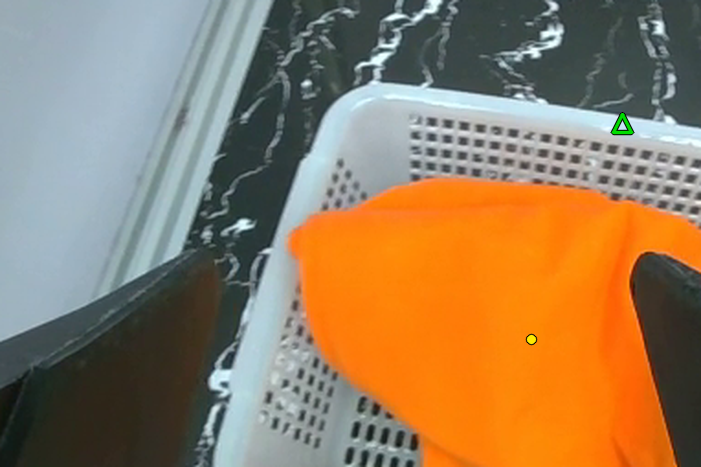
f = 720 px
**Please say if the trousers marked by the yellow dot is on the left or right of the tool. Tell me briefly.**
Right for the trousers marked by the yellow dot.

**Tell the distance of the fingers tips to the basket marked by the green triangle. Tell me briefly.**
12.1 inches from the fingertips.

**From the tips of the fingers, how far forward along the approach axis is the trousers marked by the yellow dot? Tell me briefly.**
Roughly 3.7 inches.

